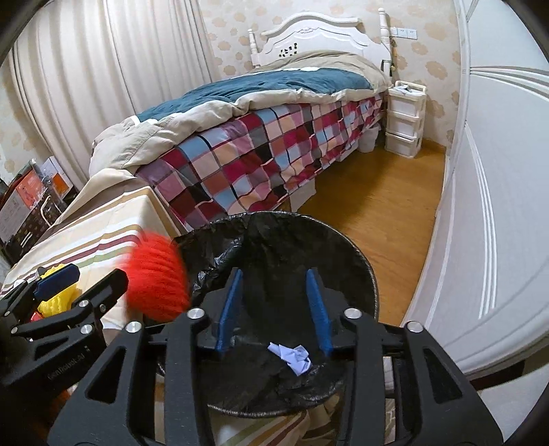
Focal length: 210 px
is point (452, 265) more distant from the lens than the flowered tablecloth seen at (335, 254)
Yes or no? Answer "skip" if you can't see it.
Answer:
skip
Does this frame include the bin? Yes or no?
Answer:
Yes
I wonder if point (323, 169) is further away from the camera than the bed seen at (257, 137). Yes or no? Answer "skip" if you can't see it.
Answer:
Yes
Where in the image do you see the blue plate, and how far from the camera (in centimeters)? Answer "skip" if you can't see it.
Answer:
skip
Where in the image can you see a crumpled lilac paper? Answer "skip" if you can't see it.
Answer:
(292, 353)
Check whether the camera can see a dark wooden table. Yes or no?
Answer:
No
